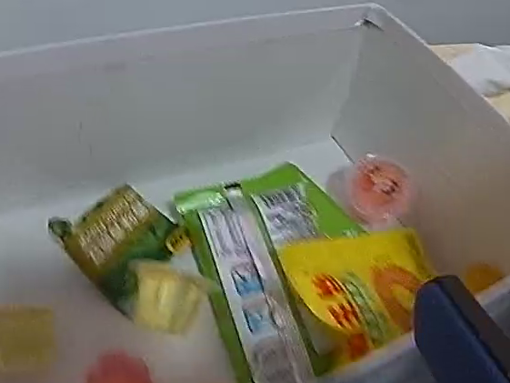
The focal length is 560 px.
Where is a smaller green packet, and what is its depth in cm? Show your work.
Location: (113, 231)
Edges: (85, 275), (143, 197)
Size in the image = √((143 - 85)² + (275 - 197)²) = 97 px
Physical size ≈ 5.6 cm
Depth = focal length · physical size / size in the image = 560 · 5.6 / 97 = 32.3 cm
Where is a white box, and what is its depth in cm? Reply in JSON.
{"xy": [108, 117], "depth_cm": 31.8}
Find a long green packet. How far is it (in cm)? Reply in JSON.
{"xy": [253, 290], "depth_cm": 28.4}
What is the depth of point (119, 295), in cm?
29.4
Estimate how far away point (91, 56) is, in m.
0.290
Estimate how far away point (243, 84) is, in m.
0.344
